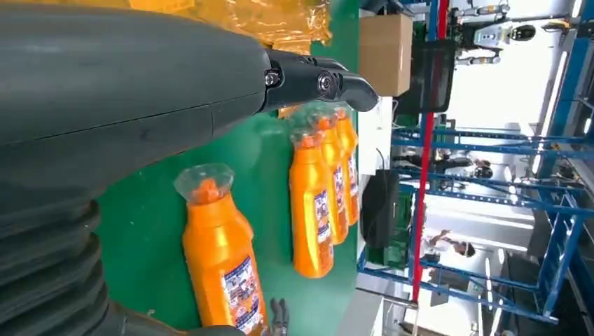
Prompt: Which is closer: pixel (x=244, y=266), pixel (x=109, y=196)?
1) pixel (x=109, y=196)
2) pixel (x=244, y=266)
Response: 1)

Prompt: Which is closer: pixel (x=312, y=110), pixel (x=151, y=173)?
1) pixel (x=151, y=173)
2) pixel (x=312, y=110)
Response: 1)

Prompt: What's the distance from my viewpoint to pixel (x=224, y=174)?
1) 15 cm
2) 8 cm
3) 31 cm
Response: 3)

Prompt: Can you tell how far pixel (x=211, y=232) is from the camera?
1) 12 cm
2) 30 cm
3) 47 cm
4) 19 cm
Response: 2)

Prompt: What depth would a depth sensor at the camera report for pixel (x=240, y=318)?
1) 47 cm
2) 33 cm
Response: 2)

